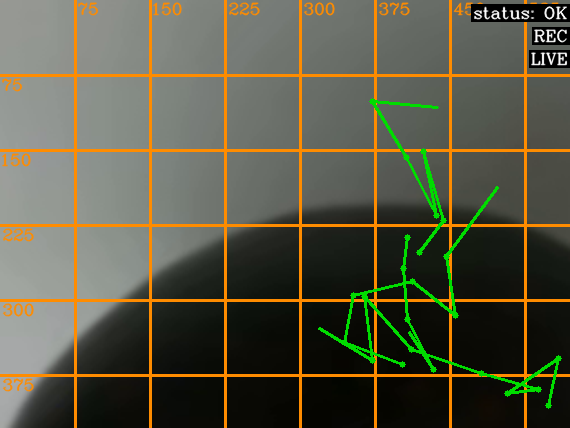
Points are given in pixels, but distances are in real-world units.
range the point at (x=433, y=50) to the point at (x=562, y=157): 2.0 cm
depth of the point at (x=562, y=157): 15.1 cm
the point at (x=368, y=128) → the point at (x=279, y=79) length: 1.2 cm
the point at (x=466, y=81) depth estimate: 14.7 cm
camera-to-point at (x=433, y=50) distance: 14.6 cm
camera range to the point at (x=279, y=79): 14.8 cm
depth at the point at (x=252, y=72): 14.8 cm
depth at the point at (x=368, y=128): 15.0 cm
